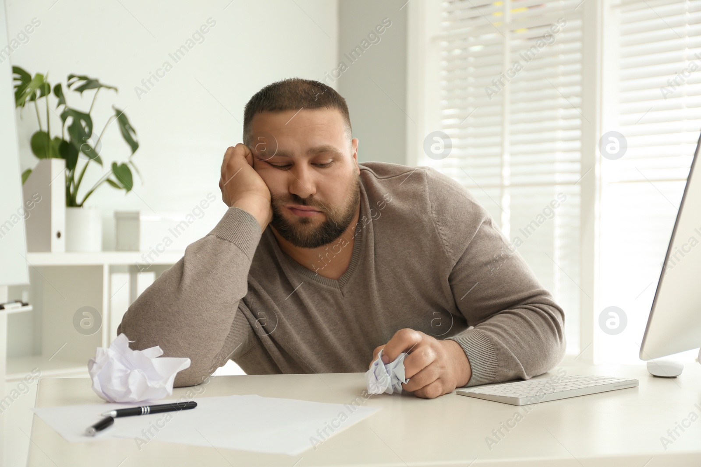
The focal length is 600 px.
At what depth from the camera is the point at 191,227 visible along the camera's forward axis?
2754mm

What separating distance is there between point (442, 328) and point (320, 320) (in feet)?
0.91

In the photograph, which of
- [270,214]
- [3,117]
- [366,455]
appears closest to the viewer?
[366,455]

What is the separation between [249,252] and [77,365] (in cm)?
122

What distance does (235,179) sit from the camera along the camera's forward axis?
1.27m

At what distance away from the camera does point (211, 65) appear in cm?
283

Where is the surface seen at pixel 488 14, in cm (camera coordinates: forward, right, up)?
(296, 68, 109)

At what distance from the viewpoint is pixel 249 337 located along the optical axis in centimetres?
126

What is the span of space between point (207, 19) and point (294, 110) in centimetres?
184

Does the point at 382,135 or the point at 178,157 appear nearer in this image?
the point at 178,157

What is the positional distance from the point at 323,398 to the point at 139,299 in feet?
1.28

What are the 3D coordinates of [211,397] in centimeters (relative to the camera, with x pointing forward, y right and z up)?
(88, -20, -24)

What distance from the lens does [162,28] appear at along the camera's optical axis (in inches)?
104

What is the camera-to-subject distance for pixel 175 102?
8.77 ft

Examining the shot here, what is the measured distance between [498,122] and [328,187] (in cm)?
191

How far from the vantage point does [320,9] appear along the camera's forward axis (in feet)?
11.0

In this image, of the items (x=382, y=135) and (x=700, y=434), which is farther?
(x=382, y=135)

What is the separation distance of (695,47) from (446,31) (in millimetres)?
1187

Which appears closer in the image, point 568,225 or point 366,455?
point 366,455

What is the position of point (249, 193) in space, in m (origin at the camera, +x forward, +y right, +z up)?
(1.23, -0.21, 0.08)

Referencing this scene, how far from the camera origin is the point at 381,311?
1.27 m

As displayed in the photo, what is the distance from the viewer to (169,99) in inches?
104

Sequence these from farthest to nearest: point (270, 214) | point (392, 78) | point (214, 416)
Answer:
point (392, 78) → point (270, 214) → point (214, 416)
